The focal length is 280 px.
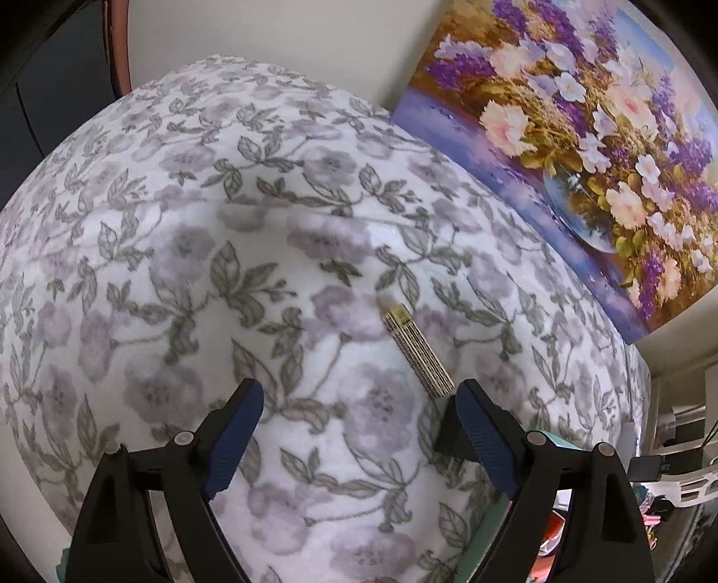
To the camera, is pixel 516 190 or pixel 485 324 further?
pixel 516 190

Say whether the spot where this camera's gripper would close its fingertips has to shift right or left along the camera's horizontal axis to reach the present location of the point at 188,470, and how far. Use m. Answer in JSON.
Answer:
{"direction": "left", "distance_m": 0.047}

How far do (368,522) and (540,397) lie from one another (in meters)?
0.217

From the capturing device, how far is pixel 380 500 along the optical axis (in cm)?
17.8

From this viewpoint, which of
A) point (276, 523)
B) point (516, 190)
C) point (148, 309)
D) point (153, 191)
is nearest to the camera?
point (276, 523)

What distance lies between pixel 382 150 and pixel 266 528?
419 mm

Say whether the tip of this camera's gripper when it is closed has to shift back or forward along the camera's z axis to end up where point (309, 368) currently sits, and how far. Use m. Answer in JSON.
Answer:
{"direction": "forward", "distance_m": 0.073}

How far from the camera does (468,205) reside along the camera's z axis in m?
0.319

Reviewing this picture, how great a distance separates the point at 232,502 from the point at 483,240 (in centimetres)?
36.2

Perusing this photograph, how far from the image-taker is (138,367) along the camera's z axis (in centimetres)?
16.5

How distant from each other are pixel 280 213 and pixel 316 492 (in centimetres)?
23.3

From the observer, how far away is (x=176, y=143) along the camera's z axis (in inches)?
9.86

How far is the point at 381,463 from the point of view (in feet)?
0.621

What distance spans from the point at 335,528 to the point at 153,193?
363 mm

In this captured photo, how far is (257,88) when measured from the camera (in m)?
0.327

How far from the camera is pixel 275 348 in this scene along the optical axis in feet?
0.664

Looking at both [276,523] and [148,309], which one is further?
[148,309]

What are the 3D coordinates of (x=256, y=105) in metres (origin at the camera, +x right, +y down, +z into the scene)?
(-0.150, -0.302, 0.307)

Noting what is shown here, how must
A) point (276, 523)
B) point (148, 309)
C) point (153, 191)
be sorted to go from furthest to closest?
1. point (153, 191)
2. point (148, 309)
3. point (276, 523)

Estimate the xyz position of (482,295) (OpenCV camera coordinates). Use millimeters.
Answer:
(130, -13, 267)

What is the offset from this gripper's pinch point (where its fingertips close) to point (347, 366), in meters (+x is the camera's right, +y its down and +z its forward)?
(-0.008, 0.010, 0.081)

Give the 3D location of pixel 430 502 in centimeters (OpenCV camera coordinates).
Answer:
(6.1, 16.4, 18.4)

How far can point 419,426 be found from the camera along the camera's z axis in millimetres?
207

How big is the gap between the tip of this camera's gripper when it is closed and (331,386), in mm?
79

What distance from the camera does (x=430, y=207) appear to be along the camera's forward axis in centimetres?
29.8

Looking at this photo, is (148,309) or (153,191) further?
(153,191)

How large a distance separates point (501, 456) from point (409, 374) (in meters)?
0.152
